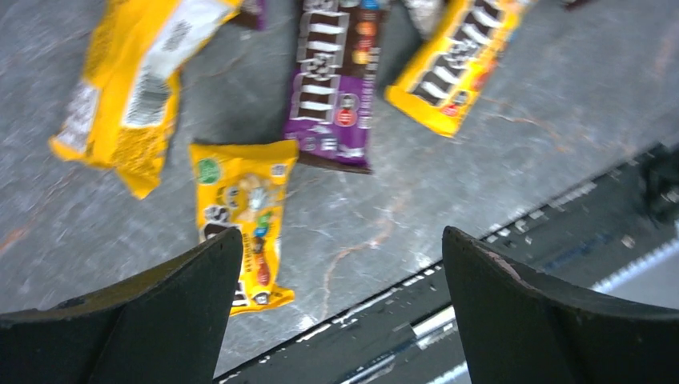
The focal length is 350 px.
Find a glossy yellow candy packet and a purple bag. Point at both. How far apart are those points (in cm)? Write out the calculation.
Glossy yellow candy packet: at (151, 32), depth ~ 16.4 cm
Purple bag: at (340, 23), depth ~ 19.7 cm
Difference in the image plane ~ 9.2 cm
Depth difference = 19.7 - 16.4 = 3.3 cm
Total distance = sqrt(difference in the image plane**2 + depth difference**2) = sqrt(9.2**2 + 3.3**2) = 9.8 cm
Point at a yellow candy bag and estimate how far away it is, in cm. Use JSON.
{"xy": [435, 91], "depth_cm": 22.5}
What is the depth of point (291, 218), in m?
0.248
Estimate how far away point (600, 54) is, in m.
0.268
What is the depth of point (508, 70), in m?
0.253
